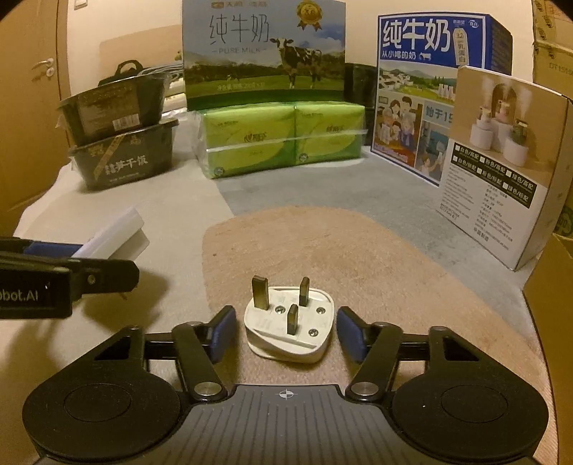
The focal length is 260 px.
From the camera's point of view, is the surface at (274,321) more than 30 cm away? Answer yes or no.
no

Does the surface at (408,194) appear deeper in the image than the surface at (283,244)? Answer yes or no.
yes

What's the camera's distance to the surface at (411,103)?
approx. 34.3 cm

